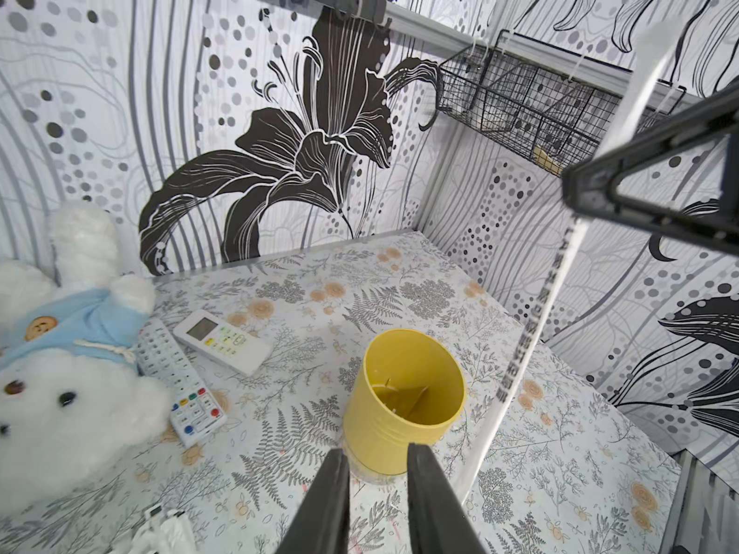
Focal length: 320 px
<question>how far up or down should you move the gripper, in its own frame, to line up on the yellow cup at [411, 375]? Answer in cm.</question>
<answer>20.1 centimeters down</answer>
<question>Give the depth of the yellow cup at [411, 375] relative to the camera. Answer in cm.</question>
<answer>41.2 centimeters</answer>
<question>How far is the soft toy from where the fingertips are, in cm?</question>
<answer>33.7 centimeters</answer>
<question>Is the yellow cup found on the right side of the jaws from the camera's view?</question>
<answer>yep</answer>
